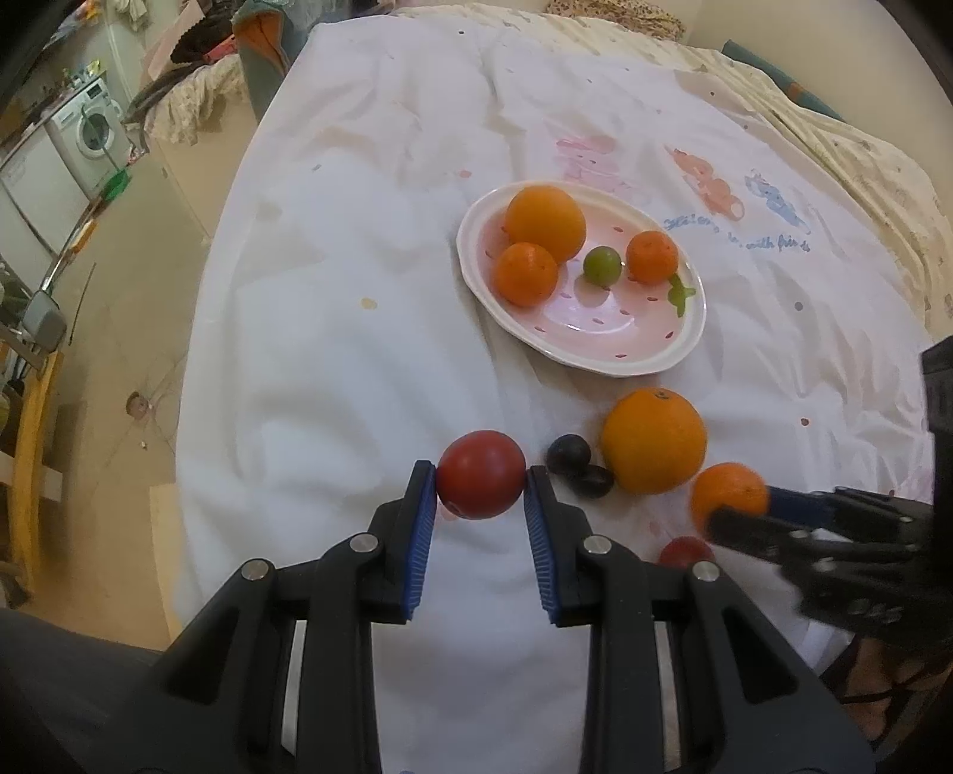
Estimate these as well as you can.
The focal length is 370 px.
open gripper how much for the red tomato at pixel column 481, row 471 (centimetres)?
about 2.8 centimetres
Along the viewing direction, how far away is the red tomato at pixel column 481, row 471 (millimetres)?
about 110 millimetres
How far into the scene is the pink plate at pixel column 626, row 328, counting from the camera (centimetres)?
about 25.7 centimetres
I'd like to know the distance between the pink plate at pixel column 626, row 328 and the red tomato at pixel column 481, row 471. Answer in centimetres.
about 19.5 centimetres
